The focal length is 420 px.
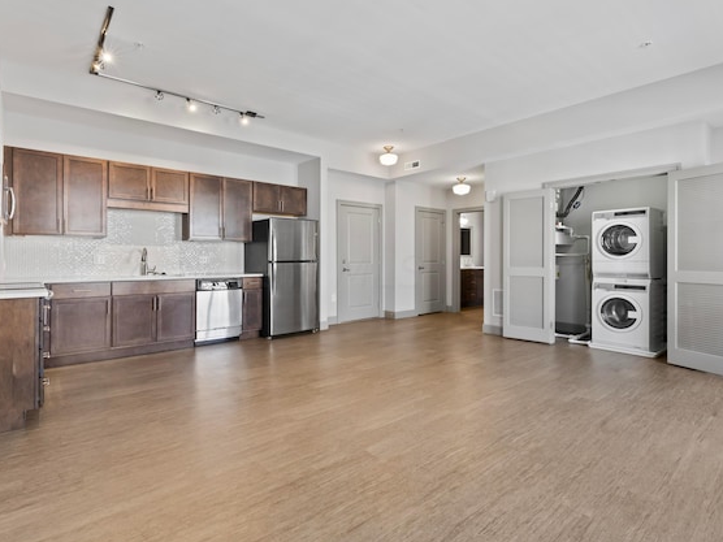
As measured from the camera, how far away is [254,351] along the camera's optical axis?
16.3 feet

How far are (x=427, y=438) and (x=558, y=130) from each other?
4.47m

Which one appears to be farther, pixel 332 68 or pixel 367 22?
pixel 332 68

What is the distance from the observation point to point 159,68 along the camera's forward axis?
396 cm

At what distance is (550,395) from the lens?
3.48 metres

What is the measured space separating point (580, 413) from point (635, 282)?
272cm

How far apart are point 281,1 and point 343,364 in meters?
3.30

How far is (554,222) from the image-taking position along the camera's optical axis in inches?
221

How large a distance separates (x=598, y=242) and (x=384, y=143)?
3.39 meters

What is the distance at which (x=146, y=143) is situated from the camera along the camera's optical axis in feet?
17.0

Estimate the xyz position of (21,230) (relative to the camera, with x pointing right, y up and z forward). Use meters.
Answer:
(-3.55, 0.42, 4.16)

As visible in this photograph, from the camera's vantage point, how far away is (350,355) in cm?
485

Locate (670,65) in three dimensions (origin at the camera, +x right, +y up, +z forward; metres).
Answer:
(3.00, 2.00, 4.22)

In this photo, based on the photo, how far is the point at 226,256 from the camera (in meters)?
6.03

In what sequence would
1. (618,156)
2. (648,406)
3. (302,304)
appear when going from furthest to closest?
(302,304)
(618,156)
(648,406)

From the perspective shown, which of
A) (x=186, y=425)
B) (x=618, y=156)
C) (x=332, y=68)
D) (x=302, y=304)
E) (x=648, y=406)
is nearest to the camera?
(x=186, y=425)

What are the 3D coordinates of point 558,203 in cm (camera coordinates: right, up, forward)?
(305, 105, 664)

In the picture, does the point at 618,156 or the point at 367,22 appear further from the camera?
the point at 618,156

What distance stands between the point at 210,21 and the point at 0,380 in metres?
2.95

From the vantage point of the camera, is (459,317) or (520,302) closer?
(520,302)

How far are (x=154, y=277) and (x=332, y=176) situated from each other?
11.5 ft

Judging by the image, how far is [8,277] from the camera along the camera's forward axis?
432cm

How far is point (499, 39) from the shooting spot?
3.64 meters
